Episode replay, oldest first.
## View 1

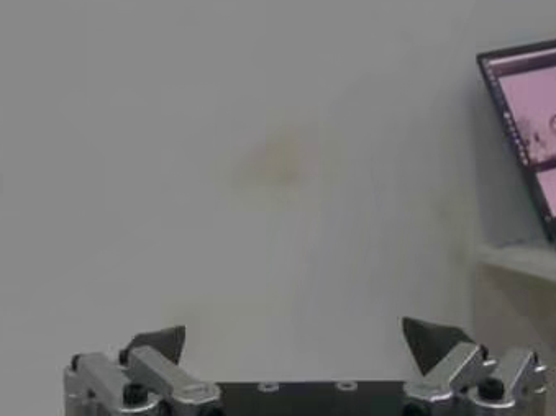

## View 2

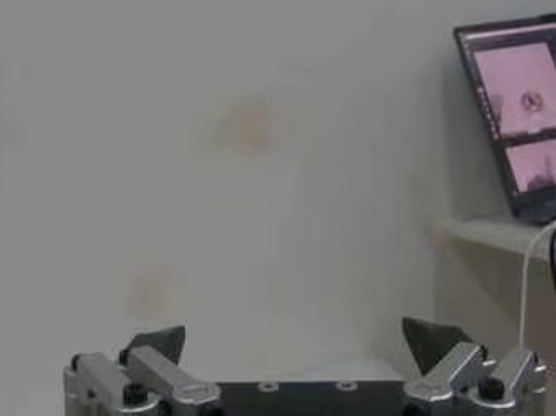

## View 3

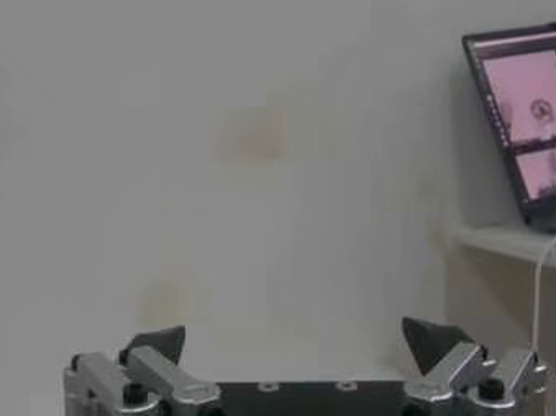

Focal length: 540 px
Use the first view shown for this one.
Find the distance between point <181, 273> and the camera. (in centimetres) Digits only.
65.6

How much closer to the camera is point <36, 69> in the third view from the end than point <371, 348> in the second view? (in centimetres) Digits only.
12.4

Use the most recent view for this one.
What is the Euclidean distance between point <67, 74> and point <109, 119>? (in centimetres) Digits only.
6.6

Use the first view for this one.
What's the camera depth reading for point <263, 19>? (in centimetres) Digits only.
67.2

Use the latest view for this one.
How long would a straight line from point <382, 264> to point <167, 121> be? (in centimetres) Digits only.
33.5

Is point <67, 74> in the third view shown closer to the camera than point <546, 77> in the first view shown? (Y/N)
Y

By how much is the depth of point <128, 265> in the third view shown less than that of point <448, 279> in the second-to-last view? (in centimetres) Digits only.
12.3

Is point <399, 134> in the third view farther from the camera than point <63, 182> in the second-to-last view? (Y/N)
Y

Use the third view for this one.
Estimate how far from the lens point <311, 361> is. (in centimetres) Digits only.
70.7

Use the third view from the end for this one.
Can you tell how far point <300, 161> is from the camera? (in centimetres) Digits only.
68.7

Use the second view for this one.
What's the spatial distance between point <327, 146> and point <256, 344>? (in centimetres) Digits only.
27.1

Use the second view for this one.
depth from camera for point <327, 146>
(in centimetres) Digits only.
70.0

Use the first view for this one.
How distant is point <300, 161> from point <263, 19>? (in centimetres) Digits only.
18.3

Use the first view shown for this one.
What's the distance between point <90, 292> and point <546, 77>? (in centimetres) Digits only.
64.2

